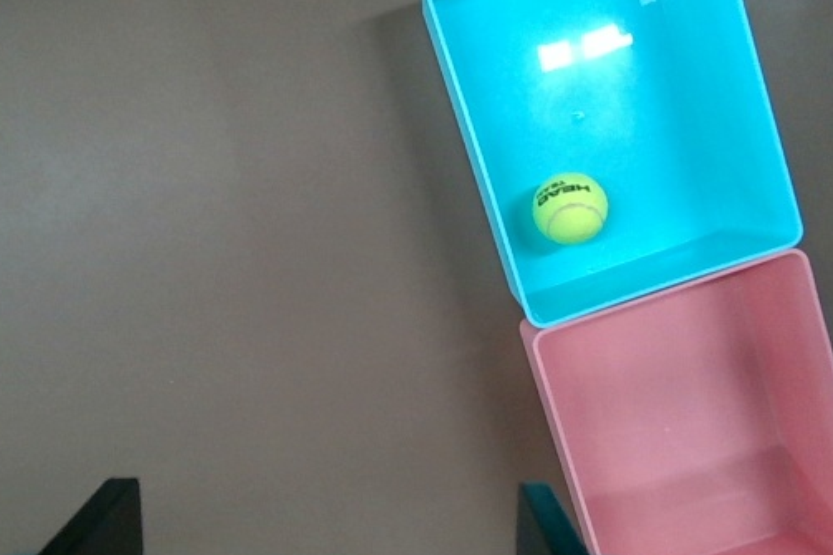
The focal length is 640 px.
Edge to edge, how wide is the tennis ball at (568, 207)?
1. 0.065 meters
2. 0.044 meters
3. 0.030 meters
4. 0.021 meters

1

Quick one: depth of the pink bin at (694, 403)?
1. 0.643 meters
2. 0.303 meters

1

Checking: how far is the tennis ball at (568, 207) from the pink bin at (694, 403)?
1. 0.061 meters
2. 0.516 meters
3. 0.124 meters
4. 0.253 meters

4

